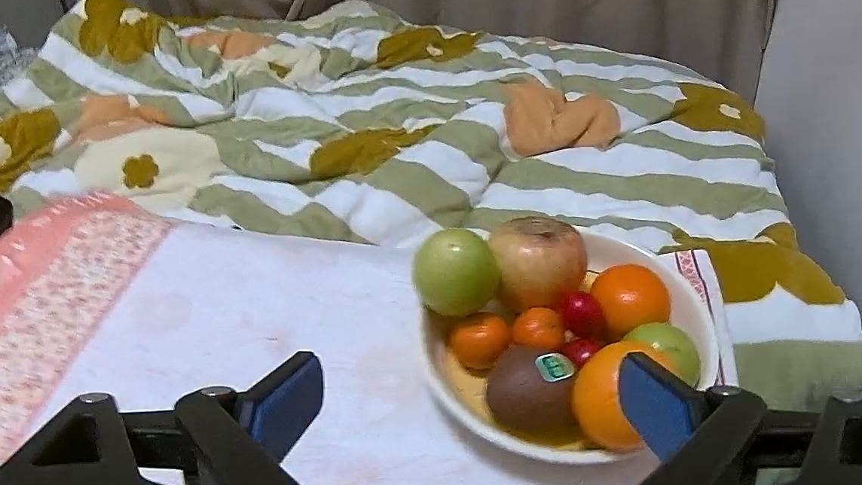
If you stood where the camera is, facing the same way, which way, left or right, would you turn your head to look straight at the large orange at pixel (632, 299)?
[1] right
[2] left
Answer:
[1]
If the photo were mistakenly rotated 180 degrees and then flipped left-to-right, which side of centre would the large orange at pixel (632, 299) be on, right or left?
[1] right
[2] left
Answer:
[1]
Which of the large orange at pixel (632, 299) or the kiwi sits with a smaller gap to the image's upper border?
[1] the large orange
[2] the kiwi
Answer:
[1]
